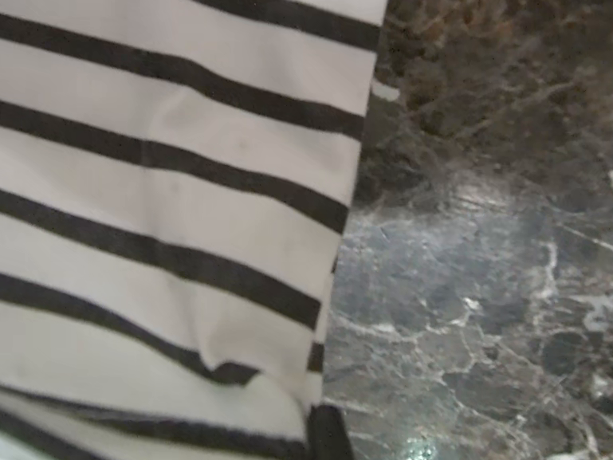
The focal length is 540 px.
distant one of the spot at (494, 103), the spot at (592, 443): the spot at (592, 443)
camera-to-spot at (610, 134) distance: 4.7 in
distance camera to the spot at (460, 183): 5.2 in
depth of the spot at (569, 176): 5.0 in
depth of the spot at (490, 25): 4.5 in
